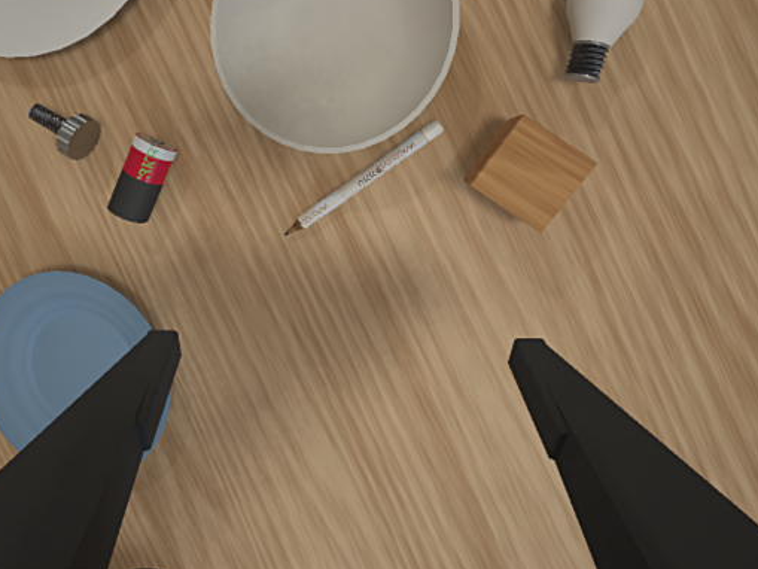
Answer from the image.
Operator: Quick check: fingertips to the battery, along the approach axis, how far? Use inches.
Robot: 6 in
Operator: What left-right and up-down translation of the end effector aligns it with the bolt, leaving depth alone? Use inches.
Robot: Left 6 in / up 0 in
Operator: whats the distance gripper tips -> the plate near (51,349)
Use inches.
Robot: 11 in
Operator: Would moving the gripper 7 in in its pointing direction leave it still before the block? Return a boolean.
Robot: False
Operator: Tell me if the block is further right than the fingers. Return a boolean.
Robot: True
